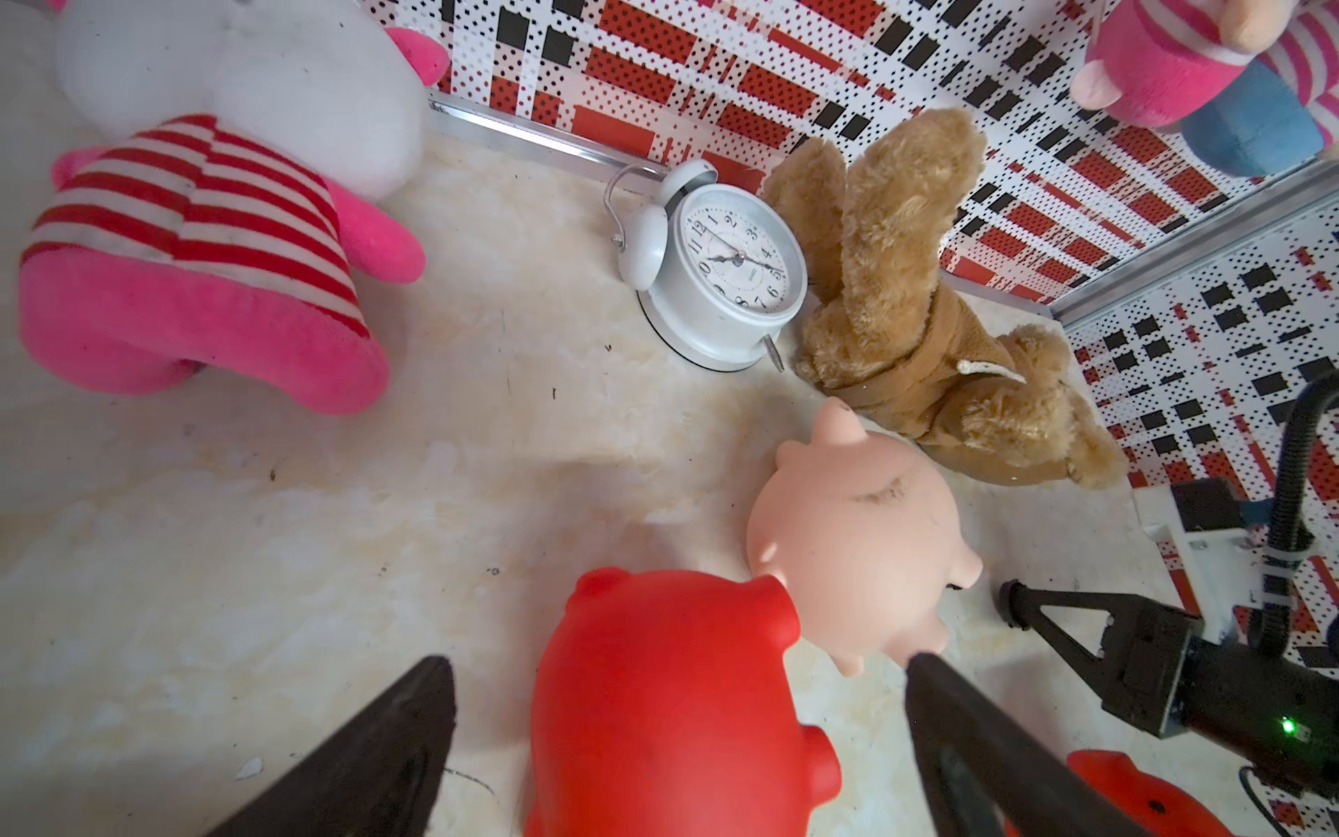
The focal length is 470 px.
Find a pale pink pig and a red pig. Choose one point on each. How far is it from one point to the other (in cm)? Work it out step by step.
Pale pink pig: at (863, 542), depth ≈ 22.5 cm
Red pig: at (667, 709), depth ≈ 14.8 cm
Offset in the image plane ≈ 9.7 cm
Depth offset = 22.5 - 14.8 = 7.7 cm
Total distance = √(offset in the image plane² + depth offset²) = √(9.7² + 7.7²) = 12.4 cm
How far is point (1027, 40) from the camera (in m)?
0.368
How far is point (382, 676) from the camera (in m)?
0.195
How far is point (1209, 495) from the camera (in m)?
0.295
